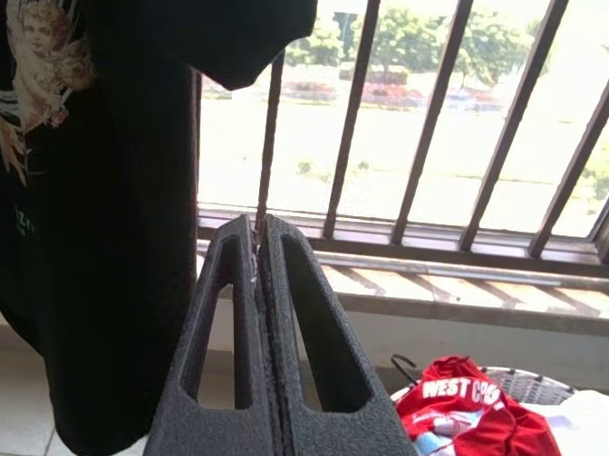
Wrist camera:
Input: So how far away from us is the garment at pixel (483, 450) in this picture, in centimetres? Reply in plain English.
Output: Measured from the camera, the garment at pixel (483, 450) is 69 centimetres away.
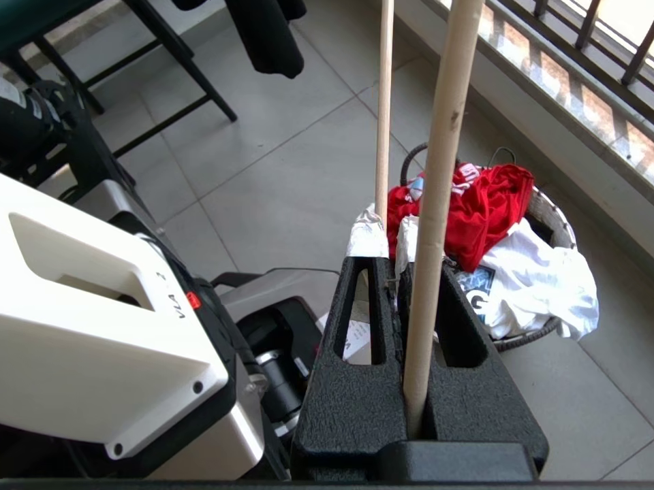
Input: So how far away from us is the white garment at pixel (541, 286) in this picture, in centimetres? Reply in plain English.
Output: Measured from the camera, the white garment at pixel (541, 286) is 71 centimetres away.
